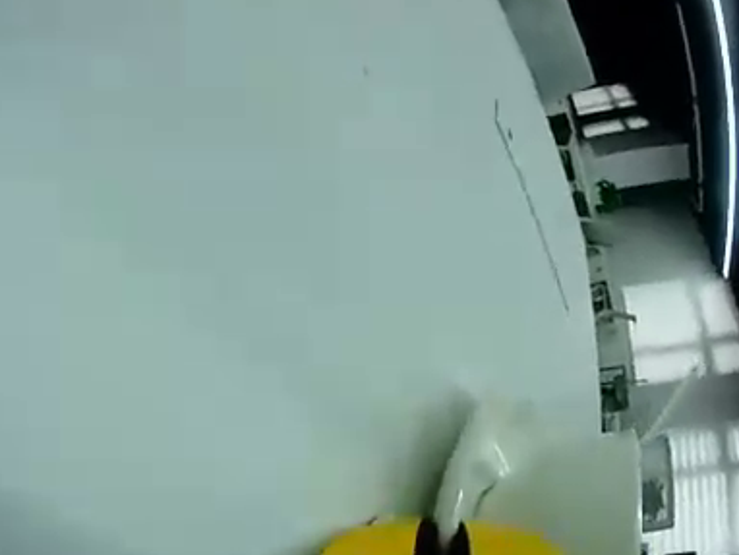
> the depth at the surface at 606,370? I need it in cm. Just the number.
415.9
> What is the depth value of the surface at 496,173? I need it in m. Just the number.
0.297
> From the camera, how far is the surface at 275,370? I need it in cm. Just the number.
9.1
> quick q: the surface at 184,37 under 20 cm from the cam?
Yes
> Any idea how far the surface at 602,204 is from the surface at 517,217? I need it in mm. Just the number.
4590
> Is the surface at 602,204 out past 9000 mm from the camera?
No
